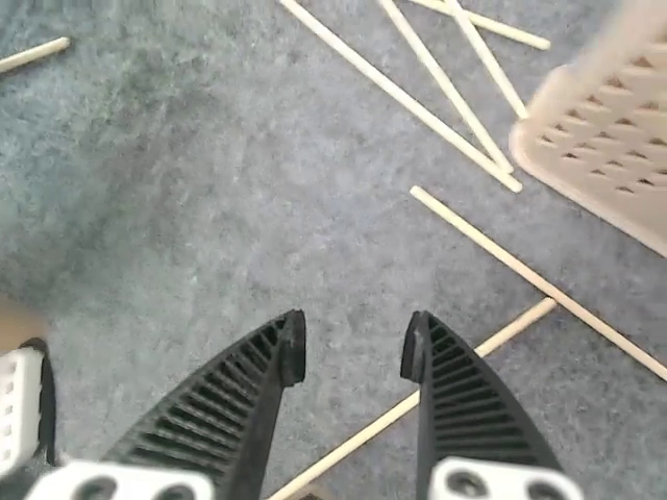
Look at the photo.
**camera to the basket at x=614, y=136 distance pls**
It's about 20.4 centimetres away.

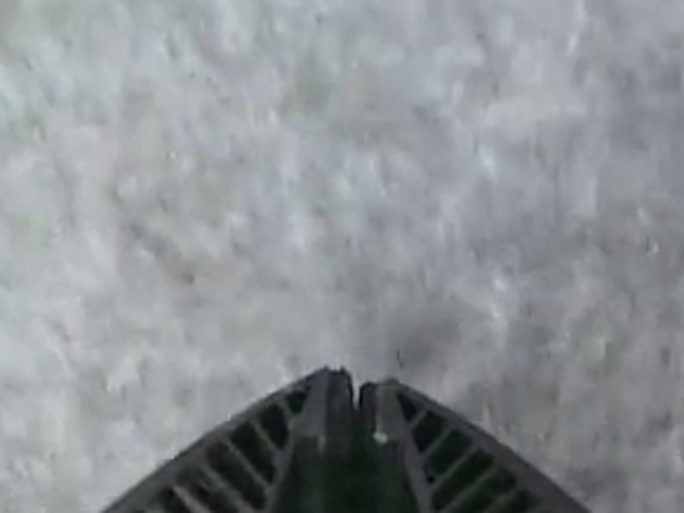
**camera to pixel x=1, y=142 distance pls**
It's about 15.8 centimetres away.

